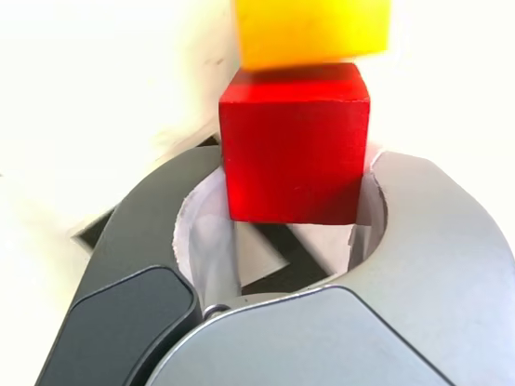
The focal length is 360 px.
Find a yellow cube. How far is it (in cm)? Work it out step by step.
Location: (308, 12)
Edges: (235, 16), (389, 16)
Apparent size = 389 - 235 = 154 px
Physical size ≈ 3.9 cm
Distance = focal length × physical size / apparent size = 360 × 3.9 / 154 = 9.1 cm
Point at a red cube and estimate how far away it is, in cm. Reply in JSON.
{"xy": [294, 152], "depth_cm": 9.5}
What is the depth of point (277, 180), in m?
0.099
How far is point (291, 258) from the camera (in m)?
0.187
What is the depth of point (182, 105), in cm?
15.5
